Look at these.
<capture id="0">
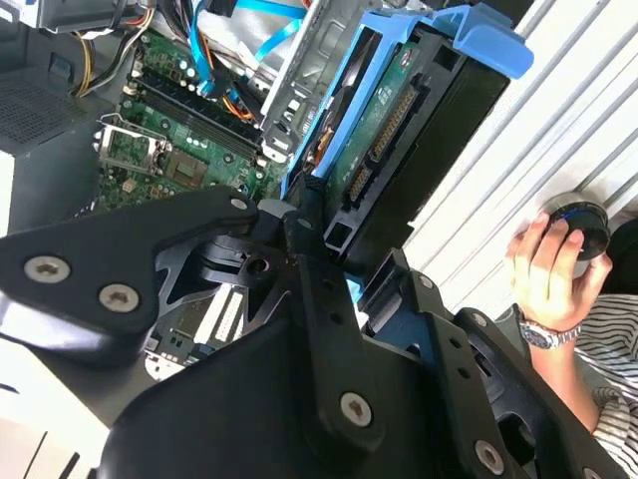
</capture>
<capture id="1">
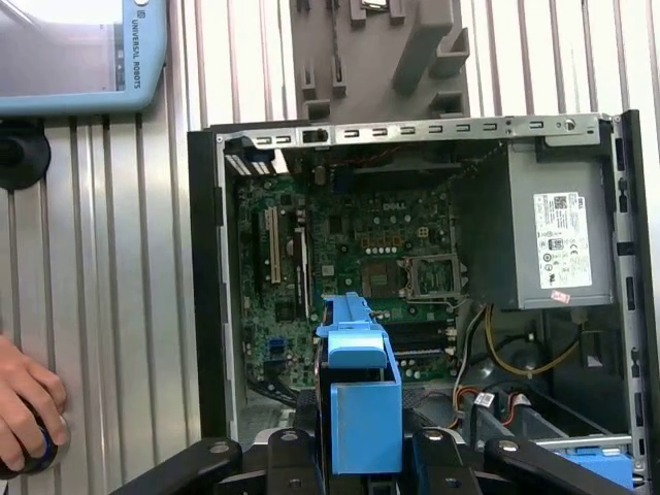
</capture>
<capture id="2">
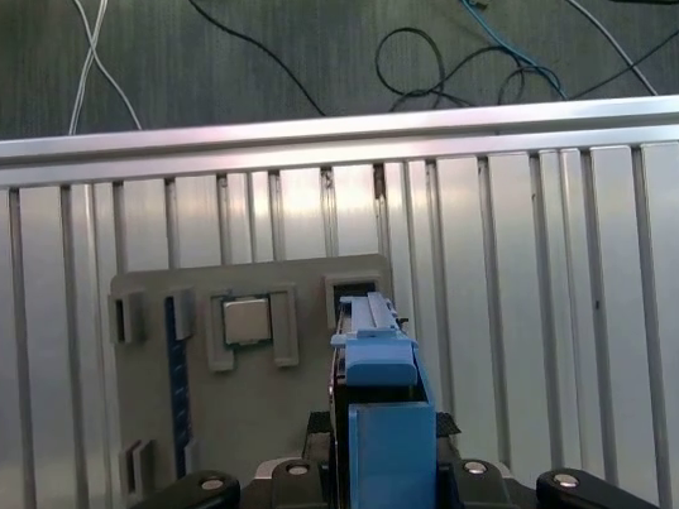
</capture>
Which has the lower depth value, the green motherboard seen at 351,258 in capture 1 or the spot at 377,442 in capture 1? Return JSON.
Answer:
{"answer": "spot at 377,442 in capture 1"}
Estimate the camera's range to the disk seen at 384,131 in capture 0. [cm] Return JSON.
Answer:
{"answer_cm": 12.3}
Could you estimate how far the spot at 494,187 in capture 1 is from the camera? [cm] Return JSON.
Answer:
{"answer_cm": 36.5}
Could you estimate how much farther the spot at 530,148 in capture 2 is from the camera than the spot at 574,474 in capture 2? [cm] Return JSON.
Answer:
{"answer_cm": 26.6}
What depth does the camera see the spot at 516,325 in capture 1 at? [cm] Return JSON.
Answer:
{"answer_cm": 47.9}
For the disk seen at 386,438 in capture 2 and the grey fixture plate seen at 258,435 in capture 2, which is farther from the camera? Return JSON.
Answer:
{"answer": "grey fixture plate"}
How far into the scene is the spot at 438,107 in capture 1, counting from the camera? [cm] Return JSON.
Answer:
{"answer_cm": 47.3}
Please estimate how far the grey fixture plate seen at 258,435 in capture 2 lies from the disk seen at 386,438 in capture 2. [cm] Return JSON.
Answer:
{"answer_cm": 27.4}
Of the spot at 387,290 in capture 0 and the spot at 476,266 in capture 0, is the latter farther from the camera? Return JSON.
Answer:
{"answer": true}
